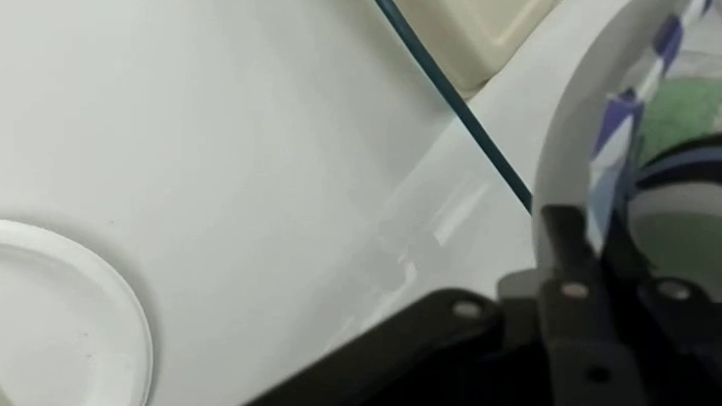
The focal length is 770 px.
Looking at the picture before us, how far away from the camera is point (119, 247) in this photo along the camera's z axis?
0.506 metres

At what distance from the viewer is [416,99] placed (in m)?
0.585

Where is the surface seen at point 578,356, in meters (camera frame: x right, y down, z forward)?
(0.029, 0.020, 0.100)

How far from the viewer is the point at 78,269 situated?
1.600 ft

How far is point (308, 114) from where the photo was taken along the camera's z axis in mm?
541

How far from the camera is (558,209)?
15.8cm

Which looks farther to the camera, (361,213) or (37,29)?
(361,213)

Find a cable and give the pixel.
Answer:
[389, 12]

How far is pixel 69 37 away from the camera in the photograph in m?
0.446

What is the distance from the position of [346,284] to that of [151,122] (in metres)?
0.207

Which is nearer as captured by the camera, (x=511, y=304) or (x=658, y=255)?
(x=511, y=304)

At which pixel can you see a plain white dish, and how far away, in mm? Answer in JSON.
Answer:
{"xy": [59, 344], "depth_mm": 510}

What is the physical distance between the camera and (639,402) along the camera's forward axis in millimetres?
90

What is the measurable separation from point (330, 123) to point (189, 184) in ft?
0.352

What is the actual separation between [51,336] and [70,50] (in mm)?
181

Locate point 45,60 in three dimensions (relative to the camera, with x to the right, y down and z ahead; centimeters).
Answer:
(-17.5, -8.0, 44.4)

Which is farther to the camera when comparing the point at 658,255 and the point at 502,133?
the point at 502,133

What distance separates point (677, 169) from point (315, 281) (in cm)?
45.0

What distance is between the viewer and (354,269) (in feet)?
2.010
